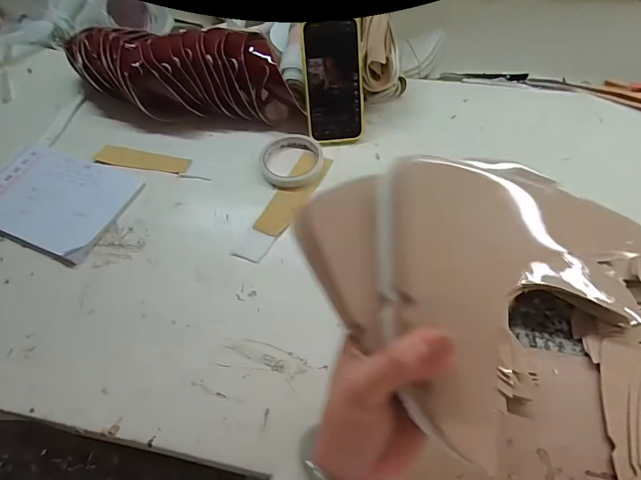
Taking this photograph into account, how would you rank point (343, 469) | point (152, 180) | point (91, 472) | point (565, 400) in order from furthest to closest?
point (91, 472), point (152, 180), point (565, 400), point (343, 469)

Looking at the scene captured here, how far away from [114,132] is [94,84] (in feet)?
0.255

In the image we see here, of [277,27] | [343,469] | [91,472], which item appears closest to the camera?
[343,469]

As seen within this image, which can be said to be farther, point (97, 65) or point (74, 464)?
point (74, 464)

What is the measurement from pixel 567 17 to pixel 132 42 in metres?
0.707

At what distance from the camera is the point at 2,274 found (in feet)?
1.609

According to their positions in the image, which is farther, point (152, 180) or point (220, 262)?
point (152, 180)

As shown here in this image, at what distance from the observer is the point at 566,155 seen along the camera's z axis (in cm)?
57.1

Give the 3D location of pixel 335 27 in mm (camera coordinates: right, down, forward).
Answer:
(20, -290, 543)

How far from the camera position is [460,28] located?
0.694 m

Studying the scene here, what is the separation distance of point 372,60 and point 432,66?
18.6 cm

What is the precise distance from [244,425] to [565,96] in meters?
0.664

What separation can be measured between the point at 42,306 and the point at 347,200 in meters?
0.419

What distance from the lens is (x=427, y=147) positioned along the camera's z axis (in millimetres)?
590

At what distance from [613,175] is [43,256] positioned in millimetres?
762

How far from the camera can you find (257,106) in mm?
596

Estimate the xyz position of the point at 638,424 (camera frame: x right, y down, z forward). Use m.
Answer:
(0.273, 0.159, 0.349)

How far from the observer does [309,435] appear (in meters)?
0.275

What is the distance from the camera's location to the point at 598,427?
356 millimetres

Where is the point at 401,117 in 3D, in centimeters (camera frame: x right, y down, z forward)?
(12.5, -19.1, 62.4)

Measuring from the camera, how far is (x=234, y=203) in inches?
21.30

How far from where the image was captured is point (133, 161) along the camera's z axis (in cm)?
58.6

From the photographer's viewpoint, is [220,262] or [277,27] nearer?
[220,262]
